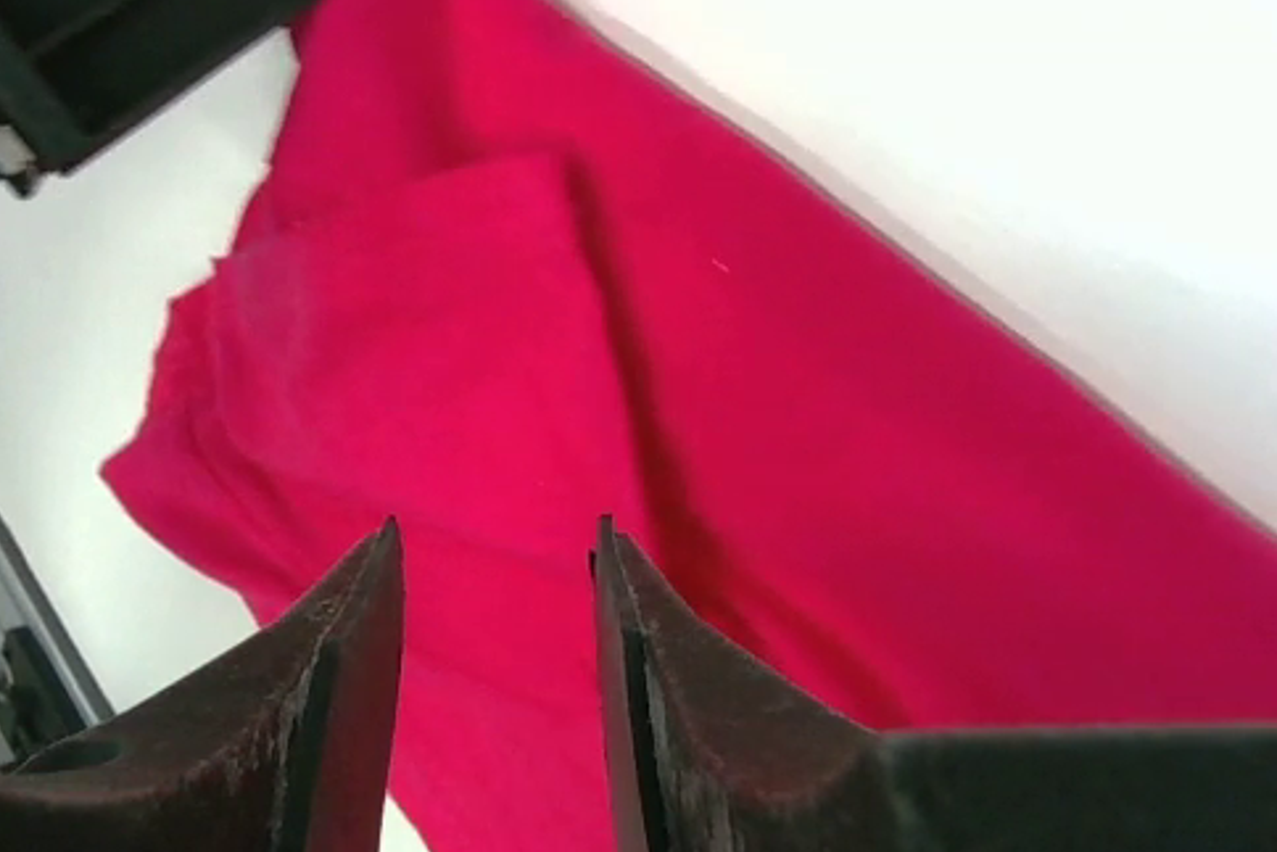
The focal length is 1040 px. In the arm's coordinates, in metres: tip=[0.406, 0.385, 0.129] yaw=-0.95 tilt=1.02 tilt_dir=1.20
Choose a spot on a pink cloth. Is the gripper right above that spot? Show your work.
Pink cloth: at (518, 299)
Where the gripper would land: (820, 480)
Gap right in the image ≈ -0.078 m
Gap up in the image ≈ 0.041 m
Image right, in the arm's axes = (cos(yaw), sin(yaw)) = (cos(-0.95), sin(-0.95)) = (0.582, -0.813)
Image up, in the arm's axes = (-sin(yaw), cos(yaw)) = (0.813, 0.582)
Move = gap right × image right + gap up × image up = -0.078 × (0.582, -0.813) + 0.041 × (0.813, 0.582) = (-0.012, 0.087) m
Goal = tip + move = (0.406, 0.385) + (-0.012, 0.087) = (0.394, 0.472) m
Distance to move = √((-0.012)² + 0.087²) = 0.088 m
Lined up (within 0.02 m)? 0.088 ≥ 0.02, so no
